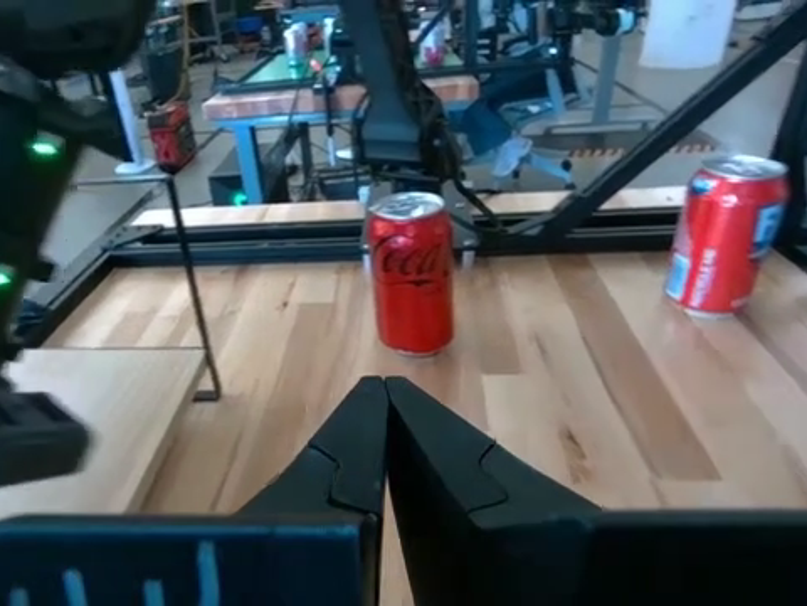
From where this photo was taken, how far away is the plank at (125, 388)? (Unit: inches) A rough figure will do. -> ~15 in
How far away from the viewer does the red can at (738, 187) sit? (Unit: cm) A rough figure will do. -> ~41 cm
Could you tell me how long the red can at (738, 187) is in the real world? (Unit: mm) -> ~132 mm
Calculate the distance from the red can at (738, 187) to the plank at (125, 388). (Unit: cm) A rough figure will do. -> ~48 cm
